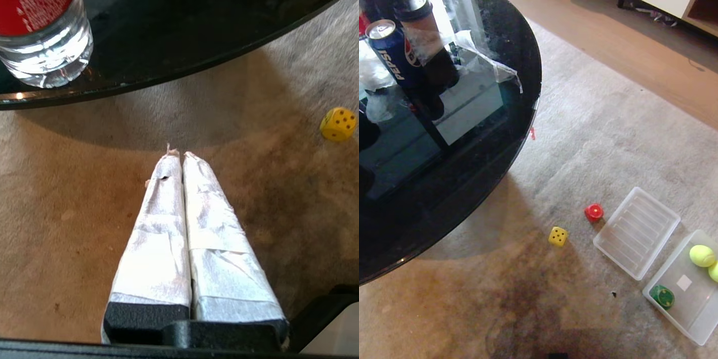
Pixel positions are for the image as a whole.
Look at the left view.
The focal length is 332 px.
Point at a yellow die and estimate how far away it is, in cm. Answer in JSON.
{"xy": [338, 123], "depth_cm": 66.1}
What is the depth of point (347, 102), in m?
0.725
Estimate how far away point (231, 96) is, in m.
0.735
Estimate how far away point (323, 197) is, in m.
0.679
